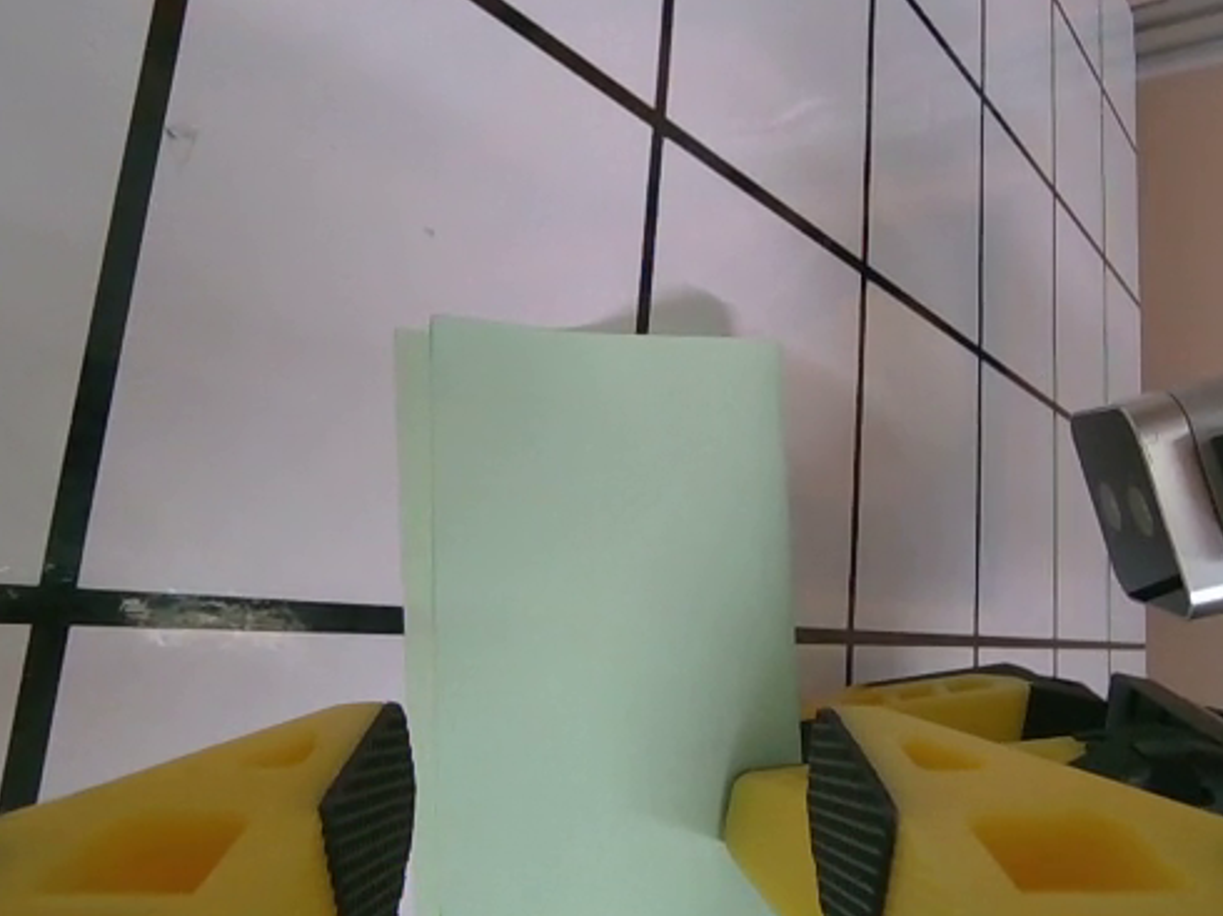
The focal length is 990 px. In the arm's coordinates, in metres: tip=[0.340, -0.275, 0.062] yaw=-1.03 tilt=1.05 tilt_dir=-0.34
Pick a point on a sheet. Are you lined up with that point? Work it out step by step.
Sheet: at (590, 637)
Going straight down, the gripper lands at: (278, 689)
Error right in the image ≈ 0.062 m
Error up in the image ≈ 0.001 m
Image right, in the arm's axes = (cos(yaw), sin(yaw)) = (cos(-1.03), sin(-1.03)) = (0.515, -0.857)
Image up, in the arm's axes = (-sin(yaw), cos(yaw)) = (0.857, 0.515)
Move = error right × image right + error up × image up = 0.062 × (0.515, -0.857) + 0.001 × (0.857, 0.515) = (0.033, -0.053) m
Goal = tip + move = (0.340, -0.275) + (0.033, -0.053) = (0.373, -0.328) m
Distance to move = √(0.033² + (-0.053)²) = 0.062 m
Lined up (within 0.02 m)? 0.062 ≥ 0.02, so no
